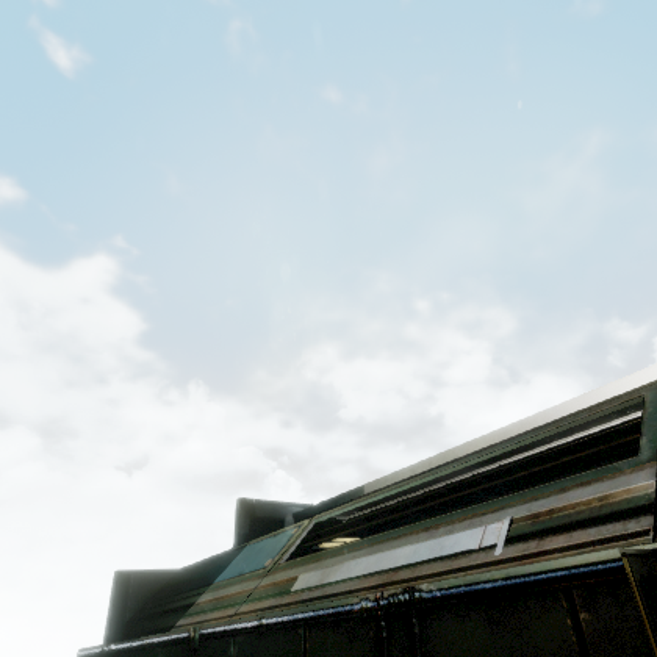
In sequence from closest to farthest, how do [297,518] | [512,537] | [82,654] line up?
[512,537] → [82,654] → [297,518]

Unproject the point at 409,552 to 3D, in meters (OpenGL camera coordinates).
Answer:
(0.52, -1.41, -3.12)

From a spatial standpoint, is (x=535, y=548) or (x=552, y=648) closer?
(x=552, y=648)

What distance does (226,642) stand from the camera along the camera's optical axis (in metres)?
3.68

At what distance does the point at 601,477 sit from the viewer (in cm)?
243

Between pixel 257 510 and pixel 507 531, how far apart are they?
22.4 ft

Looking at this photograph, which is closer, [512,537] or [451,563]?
[512,537]

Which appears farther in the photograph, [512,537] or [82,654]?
[82,654]

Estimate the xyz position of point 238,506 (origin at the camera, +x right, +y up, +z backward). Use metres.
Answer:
(-1.49, -3.02, -8.60)

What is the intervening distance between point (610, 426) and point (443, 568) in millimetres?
1583

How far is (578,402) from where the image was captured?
17.0ft

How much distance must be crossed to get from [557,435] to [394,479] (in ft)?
9.91

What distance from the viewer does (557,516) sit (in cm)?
240

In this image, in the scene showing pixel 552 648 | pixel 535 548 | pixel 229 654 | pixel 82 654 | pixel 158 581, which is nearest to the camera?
pixel 552 648

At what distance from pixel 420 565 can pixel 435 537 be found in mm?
223

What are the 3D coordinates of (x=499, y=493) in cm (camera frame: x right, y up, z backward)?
(266, -255, -759)

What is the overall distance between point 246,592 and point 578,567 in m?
3.62

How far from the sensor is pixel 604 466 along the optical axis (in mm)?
2485

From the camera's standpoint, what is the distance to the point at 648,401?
2725 mm

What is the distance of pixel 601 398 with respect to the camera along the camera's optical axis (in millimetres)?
4994

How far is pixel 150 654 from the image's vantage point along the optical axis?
15.4 feet

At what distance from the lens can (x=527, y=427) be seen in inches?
221

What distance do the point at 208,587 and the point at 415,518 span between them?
169 inches
